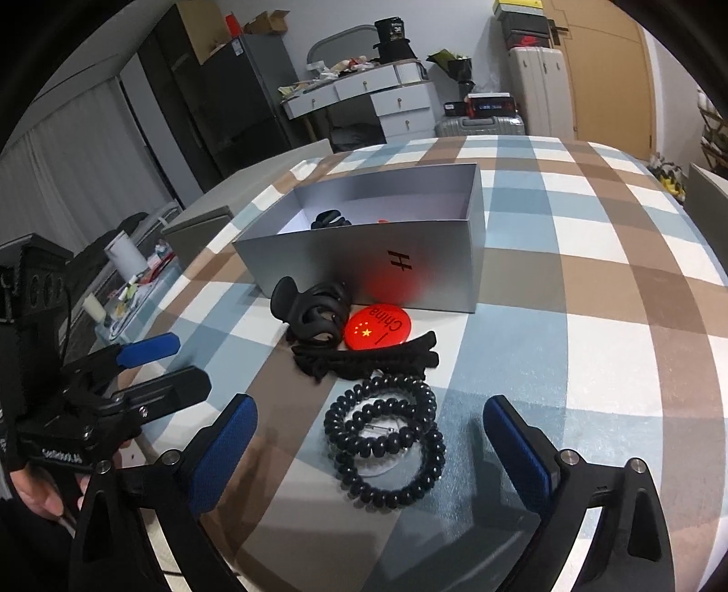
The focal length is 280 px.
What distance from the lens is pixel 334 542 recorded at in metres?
0.098

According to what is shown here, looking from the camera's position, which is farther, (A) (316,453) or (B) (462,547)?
(A) (316,453)

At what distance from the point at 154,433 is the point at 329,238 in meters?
0.218

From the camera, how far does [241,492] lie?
12.6cm

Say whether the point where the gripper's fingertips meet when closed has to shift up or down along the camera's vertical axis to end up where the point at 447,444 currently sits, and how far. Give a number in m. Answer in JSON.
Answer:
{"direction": "down", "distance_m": 0.024}

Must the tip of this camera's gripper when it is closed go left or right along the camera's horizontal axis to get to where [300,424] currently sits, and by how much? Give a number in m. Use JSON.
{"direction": "left", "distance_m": 0.042}

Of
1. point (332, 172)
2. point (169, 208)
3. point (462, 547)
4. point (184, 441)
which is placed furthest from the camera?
point (169, 208)

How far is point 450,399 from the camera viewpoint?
0.135 meters

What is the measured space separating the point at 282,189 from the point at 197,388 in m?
0.495

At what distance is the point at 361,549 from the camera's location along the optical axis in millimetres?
93

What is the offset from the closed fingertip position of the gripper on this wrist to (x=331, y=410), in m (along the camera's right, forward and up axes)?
(-0.021, 0.006, -0.011)

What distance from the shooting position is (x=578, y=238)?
184 millimetres

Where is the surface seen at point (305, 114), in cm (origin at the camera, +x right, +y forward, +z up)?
(-46.0, 153.4, 139.6)

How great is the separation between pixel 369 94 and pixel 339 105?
0.585 metres

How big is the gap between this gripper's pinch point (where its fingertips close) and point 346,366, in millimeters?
33

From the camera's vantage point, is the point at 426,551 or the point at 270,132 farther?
the point at 270,132

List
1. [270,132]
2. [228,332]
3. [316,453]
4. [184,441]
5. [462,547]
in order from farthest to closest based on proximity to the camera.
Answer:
[270,132], [228,332], [184,441], [316,453], [462,547]

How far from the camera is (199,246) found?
0.577 metres

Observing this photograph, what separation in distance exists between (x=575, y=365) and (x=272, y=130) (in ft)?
7.227

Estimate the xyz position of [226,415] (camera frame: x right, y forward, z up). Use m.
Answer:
(-0.055, 0.091, -0.037)

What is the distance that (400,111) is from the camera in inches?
53.18

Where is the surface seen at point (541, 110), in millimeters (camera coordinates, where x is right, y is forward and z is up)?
(914, 996, 1105)

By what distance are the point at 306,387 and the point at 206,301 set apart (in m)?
0.208

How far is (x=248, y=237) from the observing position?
0.715ft

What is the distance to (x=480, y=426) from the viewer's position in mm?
121

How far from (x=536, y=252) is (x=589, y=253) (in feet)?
0.158

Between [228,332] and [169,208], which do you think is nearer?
[228,332]
